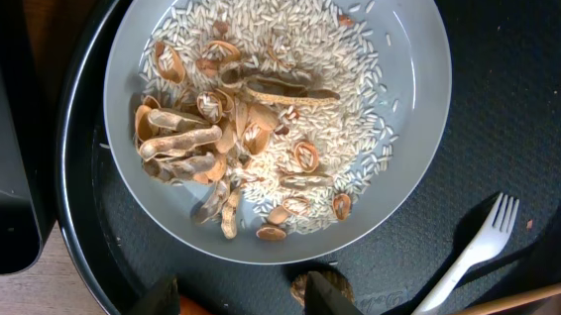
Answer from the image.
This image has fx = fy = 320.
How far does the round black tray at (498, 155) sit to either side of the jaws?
right 170mm

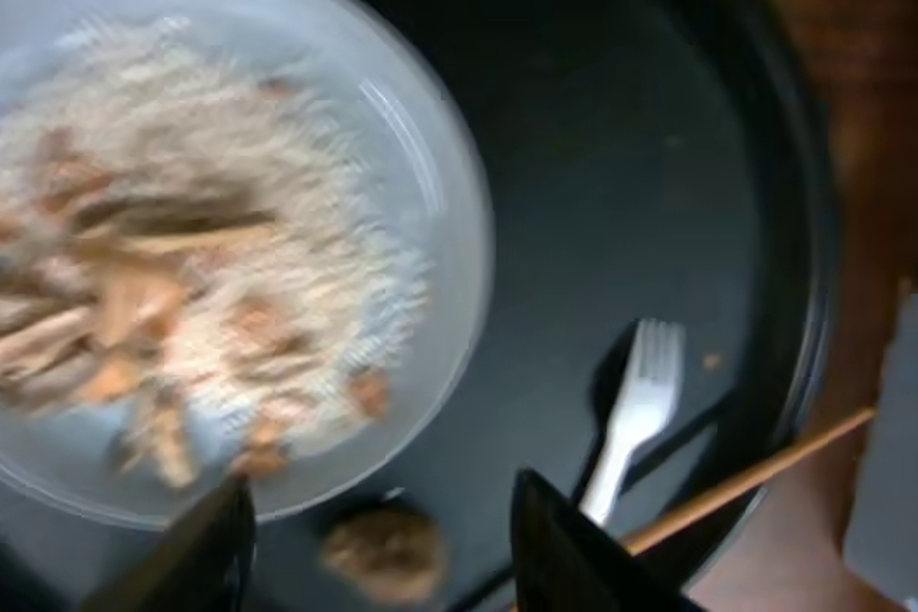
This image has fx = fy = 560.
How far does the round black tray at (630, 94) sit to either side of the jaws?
right 88mm

